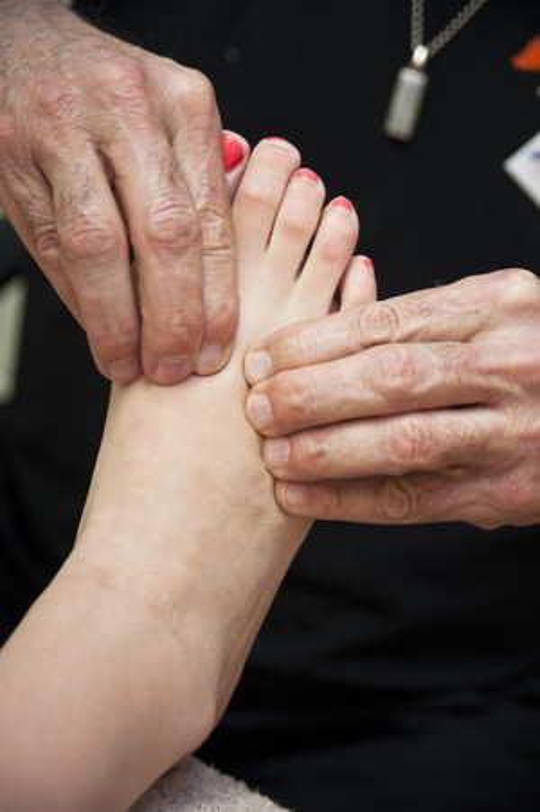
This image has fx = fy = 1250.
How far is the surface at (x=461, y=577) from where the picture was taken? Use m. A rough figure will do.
0.50 m.
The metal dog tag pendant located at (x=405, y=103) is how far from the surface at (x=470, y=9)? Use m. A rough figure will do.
0.05 m.
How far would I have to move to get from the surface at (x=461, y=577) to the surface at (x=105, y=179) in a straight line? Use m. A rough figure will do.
0.22 m.
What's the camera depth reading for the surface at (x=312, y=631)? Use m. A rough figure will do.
0.51 m.
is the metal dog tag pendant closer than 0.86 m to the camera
Yes.
